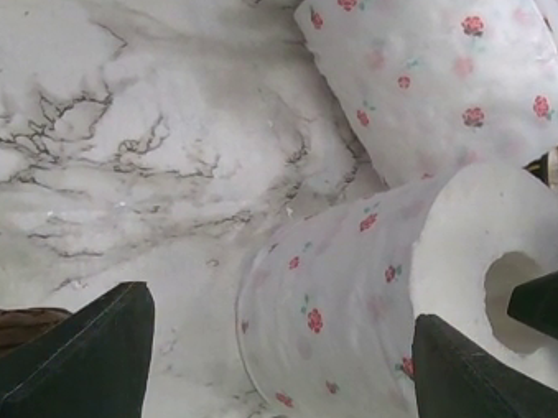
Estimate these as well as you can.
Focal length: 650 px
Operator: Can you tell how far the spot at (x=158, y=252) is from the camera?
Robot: 28 cm
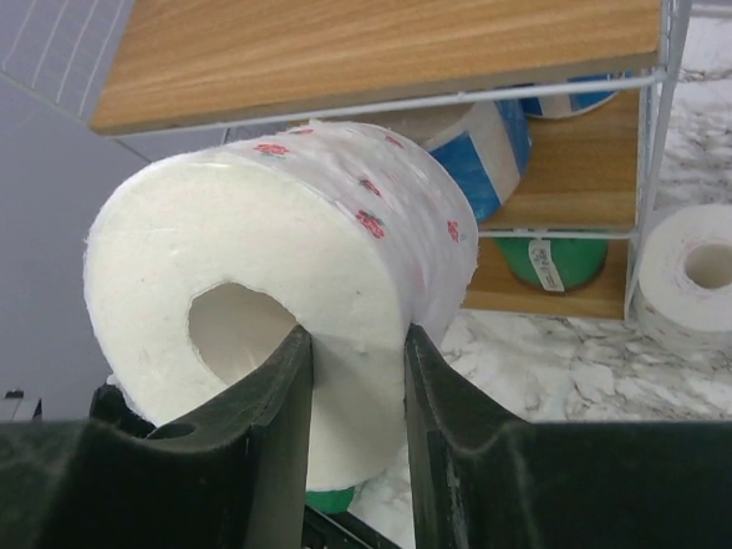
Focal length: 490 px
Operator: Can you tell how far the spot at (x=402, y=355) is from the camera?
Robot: 14 cm
